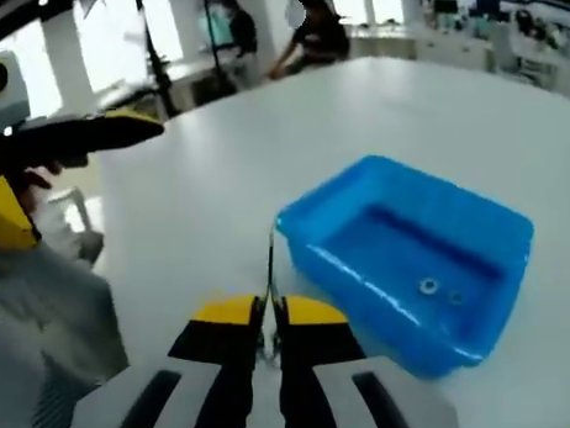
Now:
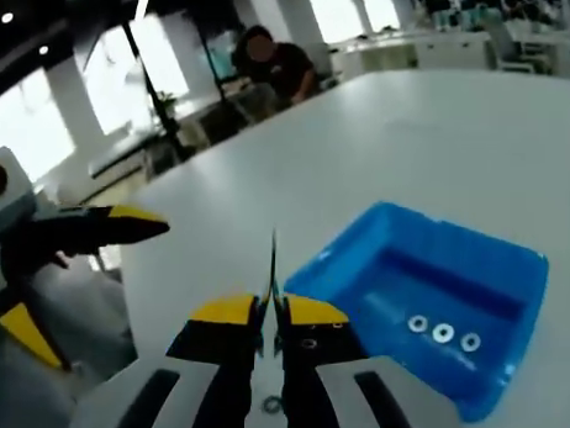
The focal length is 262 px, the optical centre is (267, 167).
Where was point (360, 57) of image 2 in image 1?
[359, 43]
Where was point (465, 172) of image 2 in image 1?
[453, 151]
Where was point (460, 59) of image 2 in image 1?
[459, 62]
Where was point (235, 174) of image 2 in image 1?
[226, 129]
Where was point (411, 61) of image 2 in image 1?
[410, 55]
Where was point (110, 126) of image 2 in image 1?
[99, 85]
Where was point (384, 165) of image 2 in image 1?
[375, 135]
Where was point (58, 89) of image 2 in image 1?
[52, 42]
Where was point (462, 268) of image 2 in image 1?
[447, 227]
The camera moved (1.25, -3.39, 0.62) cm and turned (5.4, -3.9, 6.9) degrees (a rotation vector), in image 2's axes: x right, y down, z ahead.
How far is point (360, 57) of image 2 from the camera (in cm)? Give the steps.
In image 1: (359, 43)
Lens distortion: too large to triangulate
Depth ≈ 272.2 cm
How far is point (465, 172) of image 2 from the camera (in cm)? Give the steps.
In image 1: (453, 151)
Lens distortion: too large to triangulate
Depth ≈ 28.2 cm
